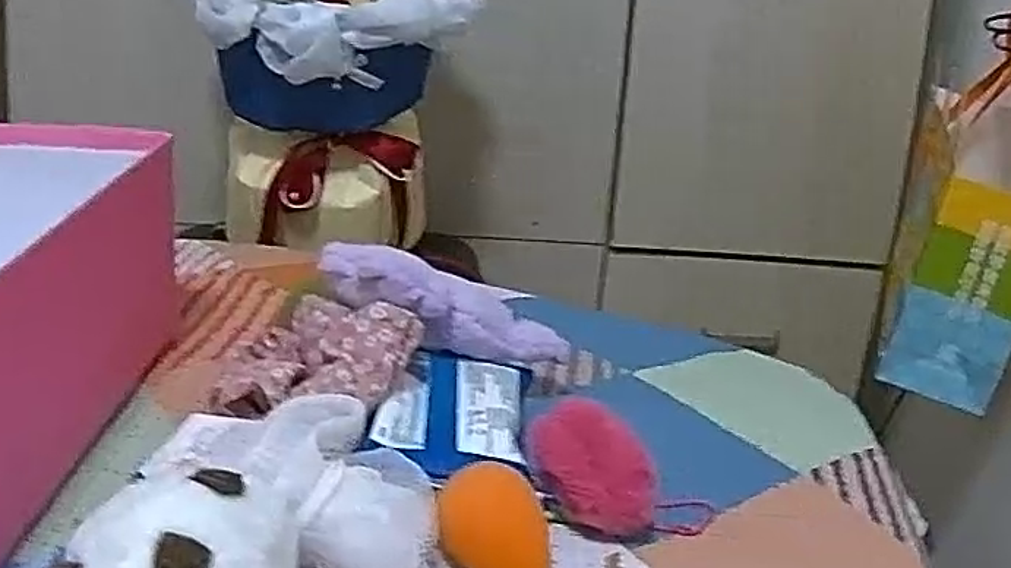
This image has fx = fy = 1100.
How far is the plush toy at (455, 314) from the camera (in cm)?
53.5
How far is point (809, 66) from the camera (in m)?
1.16
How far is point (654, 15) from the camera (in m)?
1.13
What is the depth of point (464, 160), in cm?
119.8
